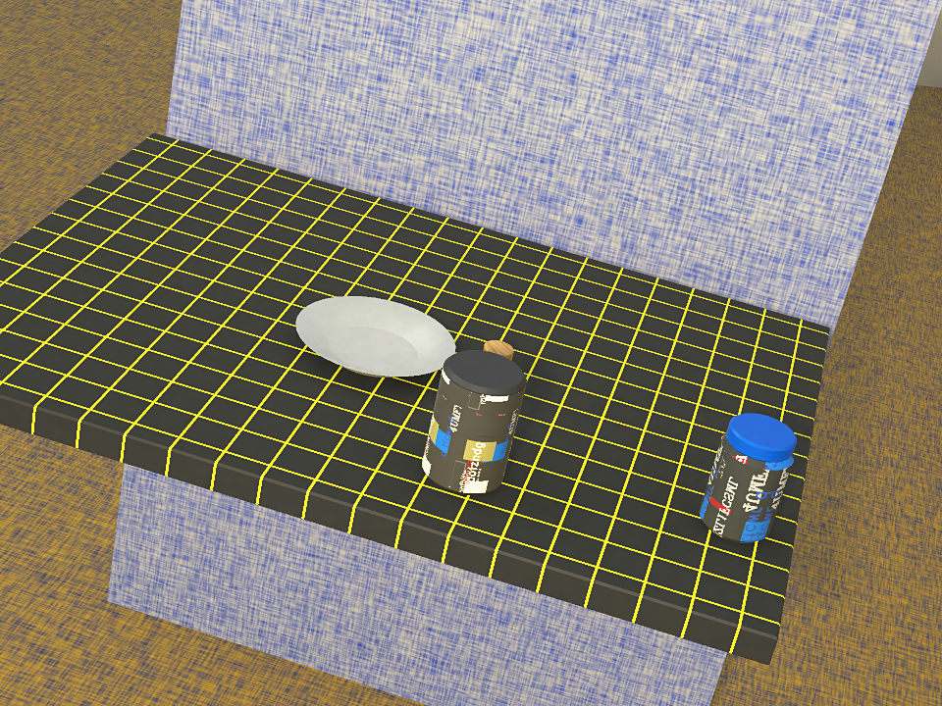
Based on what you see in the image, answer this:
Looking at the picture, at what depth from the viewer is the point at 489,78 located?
209.3cm

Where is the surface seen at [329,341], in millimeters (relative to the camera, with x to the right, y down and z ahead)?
(-140, -11, 1771)

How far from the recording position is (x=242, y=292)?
183.4 centimetres

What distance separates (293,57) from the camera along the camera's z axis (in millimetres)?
2141

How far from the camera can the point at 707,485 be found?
5.275ft

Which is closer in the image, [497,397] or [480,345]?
[497,397]

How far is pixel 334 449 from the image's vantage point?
1.607m

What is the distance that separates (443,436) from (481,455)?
0.121ft

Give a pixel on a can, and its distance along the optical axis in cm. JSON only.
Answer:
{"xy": [473, 422], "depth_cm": 154.4}

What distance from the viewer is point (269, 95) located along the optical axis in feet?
7.119

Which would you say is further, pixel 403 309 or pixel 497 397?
pixel 403 309

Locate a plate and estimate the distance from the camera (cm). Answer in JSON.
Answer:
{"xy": [375, 336], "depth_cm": 179.9}

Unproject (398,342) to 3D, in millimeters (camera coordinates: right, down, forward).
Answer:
(-72, -10, 1798)

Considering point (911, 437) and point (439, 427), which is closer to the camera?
point (439, 427)

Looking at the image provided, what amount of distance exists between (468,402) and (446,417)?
2.9cm

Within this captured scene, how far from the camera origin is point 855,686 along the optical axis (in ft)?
8.982

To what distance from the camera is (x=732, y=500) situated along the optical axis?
5.185 ft

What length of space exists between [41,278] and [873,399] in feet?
7.228

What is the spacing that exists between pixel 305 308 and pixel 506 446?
316mm
